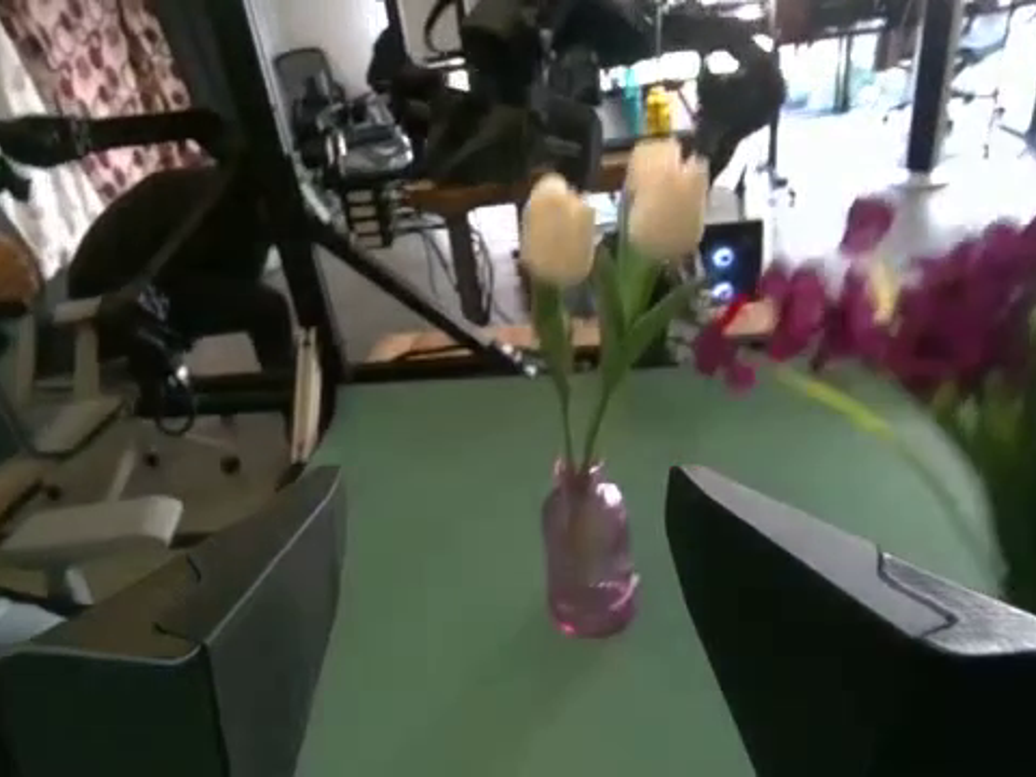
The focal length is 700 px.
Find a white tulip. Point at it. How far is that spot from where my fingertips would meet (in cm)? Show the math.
Where the fingertips would meet: at (527, 501), depth ≈ 10.9 cm
White tulip: at (560, 216), depth ≈ 32.4 cm
Forward = object depth − fingertip depth = 32.4 − 10.9 = 21.5 cm
Right of the fingertips ≈ 3.6 cm
Down from the fingertips ≈ -9.4 cm
Distance = √(forward² + right² + down²) = √(21.5² + 3.6² + (-9.4)²) = 23.7 cm
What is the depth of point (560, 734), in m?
0.436
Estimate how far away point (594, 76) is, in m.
0.575
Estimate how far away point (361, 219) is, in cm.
196.0
